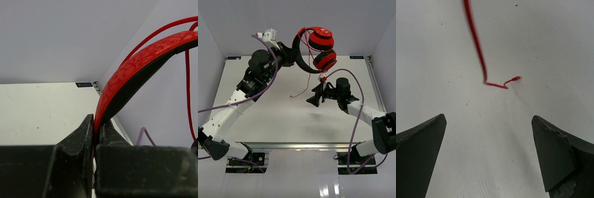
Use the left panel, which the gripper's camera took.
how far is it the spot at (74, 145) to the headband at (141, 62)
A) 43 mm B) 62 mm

B

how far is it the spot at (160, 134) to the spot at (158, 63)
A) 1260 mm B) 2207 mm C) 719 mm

C

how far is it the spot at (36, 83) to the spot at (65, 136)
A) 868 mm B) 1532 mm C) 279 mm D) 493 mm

C

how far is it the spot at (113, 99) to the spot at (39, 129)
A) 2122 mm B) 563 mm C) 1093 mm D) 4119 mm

B

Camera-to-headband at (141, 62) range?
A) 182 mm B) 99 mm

B

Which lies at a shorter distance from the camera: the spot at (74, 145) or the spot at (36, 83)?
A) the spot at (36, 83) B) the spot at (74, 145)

B

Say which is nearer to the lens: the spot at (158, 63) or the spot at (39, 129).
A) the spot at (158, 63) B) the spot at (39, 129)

A

